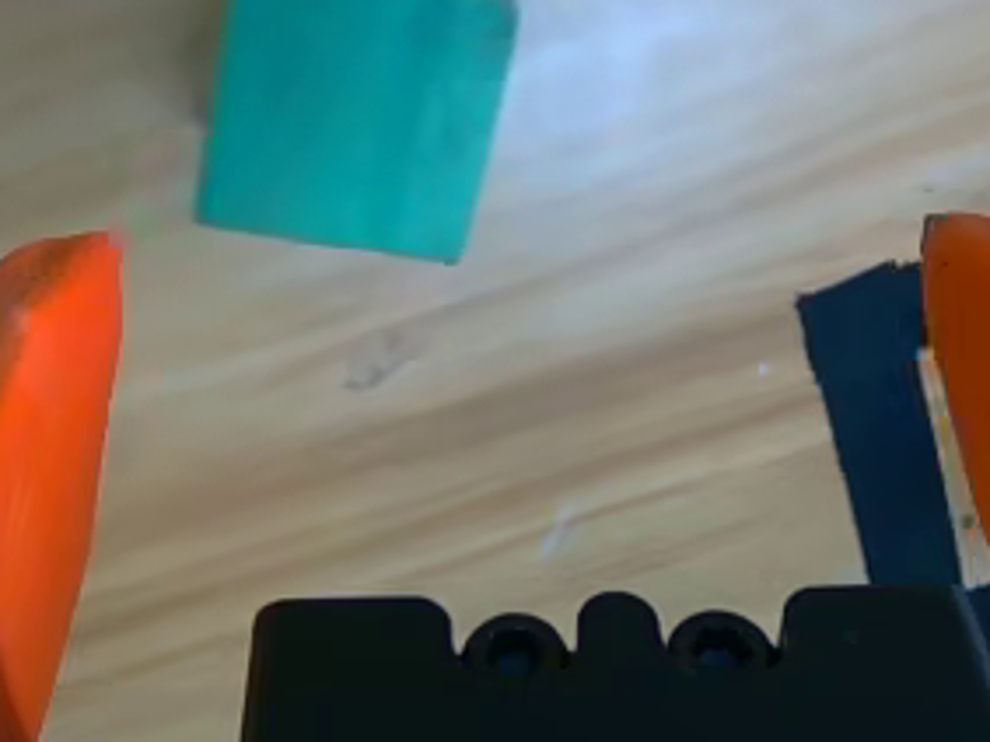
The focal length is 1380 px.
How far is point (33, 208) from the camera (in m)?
0.240
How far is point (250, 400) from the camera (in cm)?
25.9
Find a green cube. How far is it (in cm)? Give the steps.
Pixel: (369, 36)
Edges: (222, 63), (498, 109)
Span in pixels = sqrt((498 - 222)**2 + (109 - 63)**2) = 280 px
Actual span ~ 4.0 cm
Distance = focal length * actual span / span in pixels = 1380 * 4.0 / 280 = 19.7 cm
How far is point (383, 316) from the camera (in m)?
0.255
